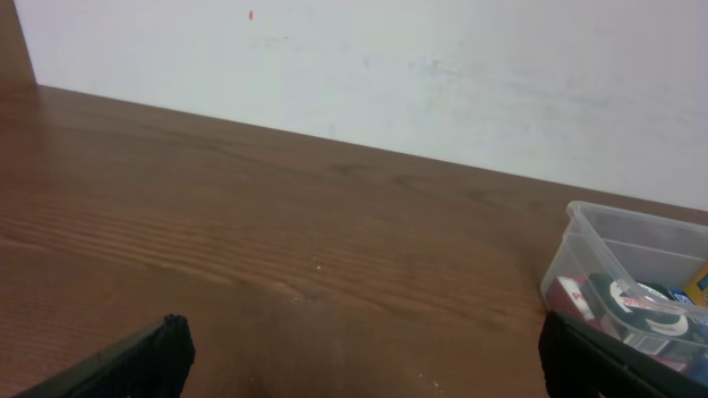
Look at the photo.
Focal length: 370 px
Q: Distance of point (470, 305) from the lens (centimeters)? Number only.
A: 34.5
Q: Between point (182, 74) and point (286, 315), which is nearer the lens?
A: point (286, 315)
Q: From this vantage point, how far off is point (334, 223) (centimeters)? Number only.
A: 42.0
Q: Tell me the distance from the viewpoint to point (334, 216). (in centimeters) Number only.
A: 43.4
Q: Need depth of point (3, 285) from the camera. (in centimeters) Number only.
A: 27.9
Q: Determine the distance from point (470, 305) to point (88, 242). (in centimeters) Number only.
A: 35.5
Q: Could you work out the distance between point (334, 216) and point (286, 315) (centimeters)? Number only.
A: 15.7
